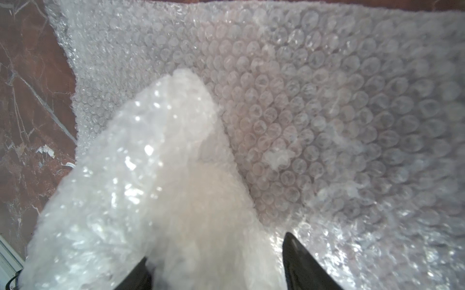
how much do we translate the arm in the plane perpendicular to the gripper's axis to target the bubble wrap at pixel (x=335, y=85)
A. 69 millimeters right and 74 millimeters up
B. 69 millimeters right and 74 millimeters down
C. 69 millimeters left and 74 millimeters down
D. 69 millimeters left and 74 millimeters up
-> A. 69 millimeters right and 74 millimeters up
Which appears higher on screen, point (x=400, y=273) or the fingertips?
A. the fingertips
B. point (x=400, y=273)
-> A. the fingertips
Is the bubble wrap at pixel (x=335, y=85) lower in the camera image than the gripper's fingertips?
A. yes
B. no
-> B. no
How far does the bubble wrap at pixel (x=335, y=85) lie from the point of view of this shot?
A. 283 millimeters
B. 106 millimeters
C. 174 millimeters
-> B. 106 millimeters
